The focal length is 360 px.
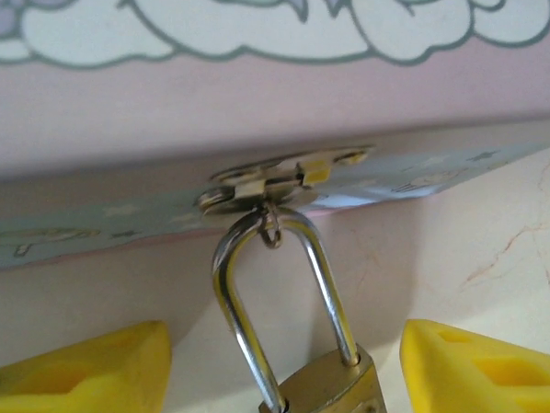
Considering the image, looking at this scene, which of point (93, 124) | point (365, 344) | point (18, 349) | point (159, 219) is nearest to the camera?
point (93, 124)

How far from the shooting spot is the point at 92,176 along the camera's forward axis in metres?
0.04

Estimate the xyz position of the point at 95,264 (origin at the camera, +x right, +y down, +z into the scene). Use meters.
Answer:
(-0.049, 0.016, 0.098)

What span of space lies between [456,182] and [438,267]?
3.1 centimetres

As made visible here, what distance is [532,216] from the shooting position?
0.14 m

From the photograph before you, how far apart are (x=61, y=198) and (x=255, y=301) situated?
7.3 centimetres

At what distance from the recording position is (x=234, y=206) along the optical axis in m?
0.07

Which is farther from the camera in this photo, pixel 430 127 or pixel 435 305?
pixel 435 305

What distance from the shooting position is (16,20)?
0.109 ft

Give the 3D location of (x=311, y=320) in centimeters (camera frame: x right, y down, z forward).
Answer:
(1.1, 3.4, 10.9)

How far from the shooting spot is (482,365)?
0.230 ft

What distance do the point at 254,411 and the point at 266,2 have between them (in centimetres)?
9.9

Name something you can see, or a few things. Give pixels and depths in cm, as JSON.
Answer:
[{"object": "cartoon-printed tin", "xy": [260, 104], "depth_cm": 3.8}]

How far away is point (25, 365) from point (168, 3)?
0.235 ft

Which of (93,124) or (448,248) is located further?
(448,248)

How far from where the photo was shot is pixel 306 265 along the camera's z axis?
0.11 m

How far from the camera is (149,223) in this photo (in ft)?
0.23

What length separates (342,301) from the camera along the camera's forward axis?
113 mm
